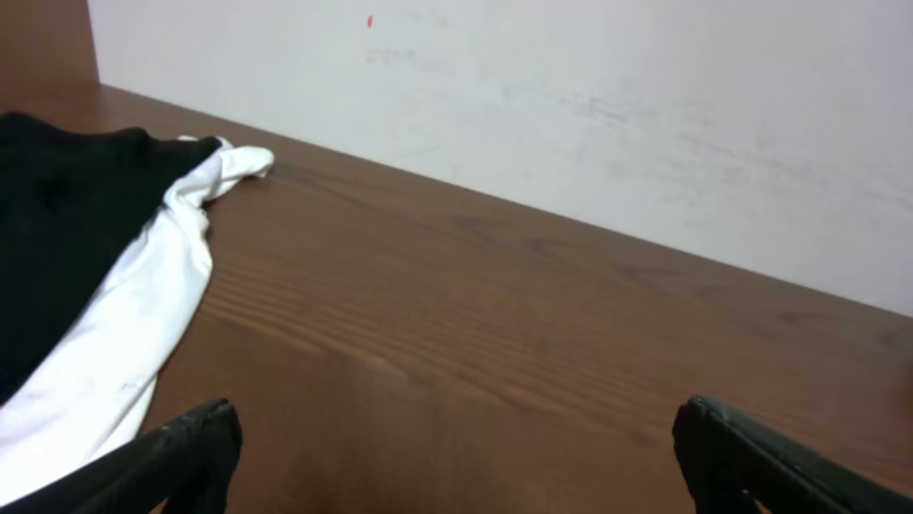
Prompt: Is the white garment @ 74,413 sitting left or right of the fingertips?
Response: Left!

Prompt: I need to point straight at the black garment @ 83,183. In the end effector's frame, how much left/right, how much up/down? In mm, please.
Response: Move 312 millimeters left and 40 millimeters down.

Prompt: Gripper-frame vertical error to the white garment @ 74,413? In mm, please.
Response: You'd move 104 millimeters down.

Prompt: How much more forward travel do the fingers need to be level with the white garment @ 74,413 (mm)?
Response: 106 millimeters ahead.

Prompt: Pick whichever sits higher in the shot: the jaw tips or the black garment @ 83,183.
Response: In the shot, the black garment @ 83,183 appears higher than the jaw tips.

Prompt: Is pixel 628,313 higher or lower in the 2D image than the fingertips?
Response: In the 2D image, pixel 628,313 appears higher than the fingertips.

